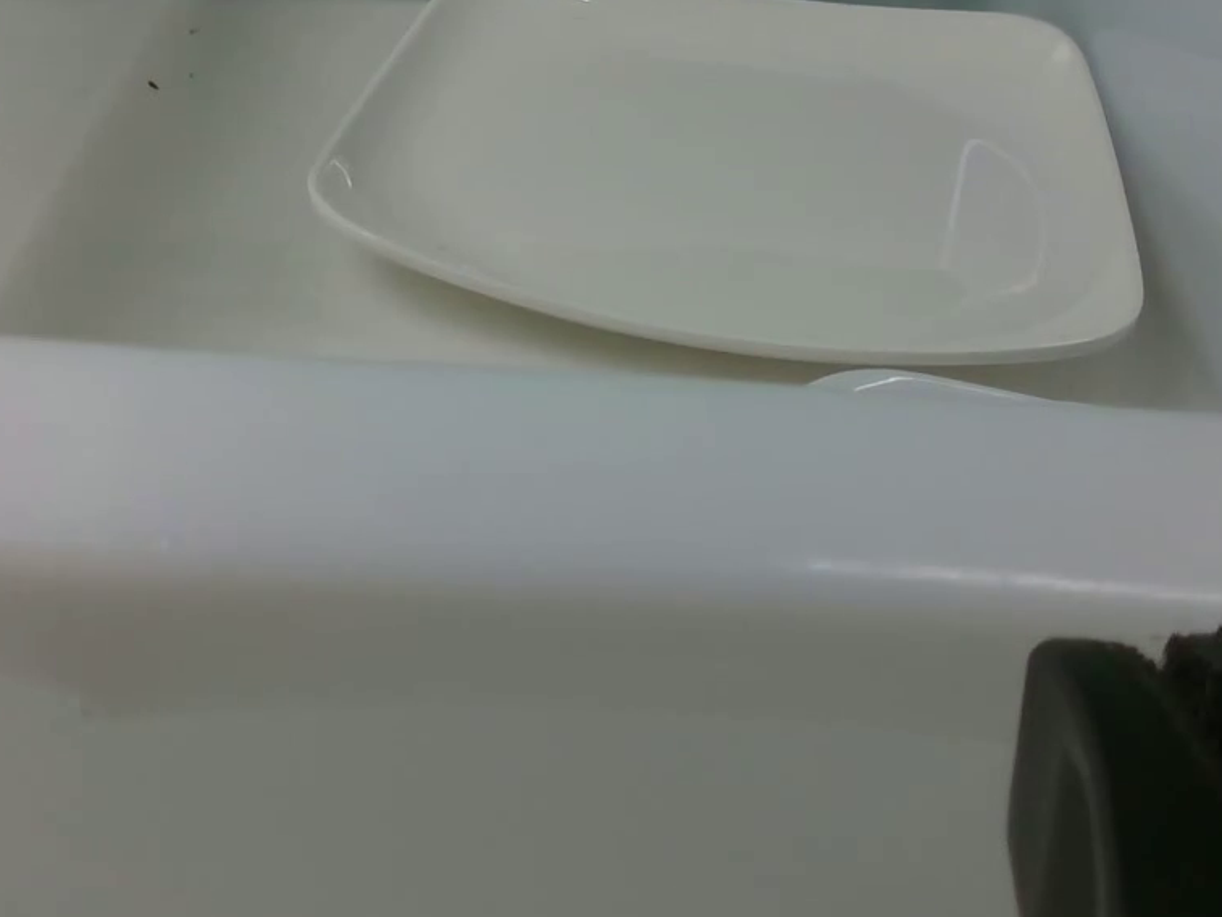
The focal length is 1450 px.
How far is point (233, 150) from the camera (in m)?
0.478
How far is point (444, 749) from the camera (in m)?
0.144
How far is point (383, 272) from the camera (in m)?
0.428
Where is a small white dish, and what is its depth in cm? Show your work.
Location: (756, 175)
Endpoints: (351, 114), (1129, 217)
Span in pixels = sqrt((1129 - 351)^2 + (217 - 114)^2) = 785 px
Actual span: about 24.7 cm
Depth = focal length * actual span / span in pixels = 1450 * 24.7 / 785 = 45.6 cm
